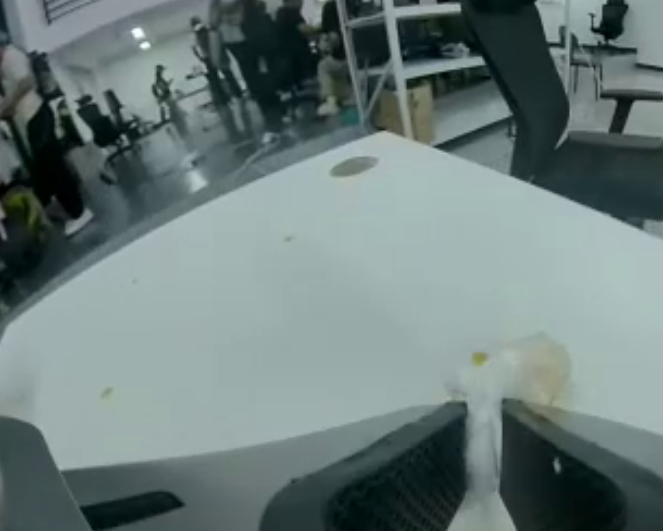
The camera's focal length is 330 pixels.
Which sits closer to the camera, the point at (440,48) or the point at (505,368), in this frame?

point at (505,368)

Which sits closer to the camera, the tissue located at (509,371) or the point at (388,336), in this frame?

tissue located at (509,371)

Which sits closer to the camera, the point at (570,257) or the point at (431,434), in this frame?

point at (431,434)

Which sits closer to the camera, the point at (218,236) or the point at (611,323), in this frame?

point at (611,323)

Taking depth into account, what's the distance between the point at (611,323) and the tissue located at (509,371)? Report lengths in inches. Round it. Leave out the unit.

3

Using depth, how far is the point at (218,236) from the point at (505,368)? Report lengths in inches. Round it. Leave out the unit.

13

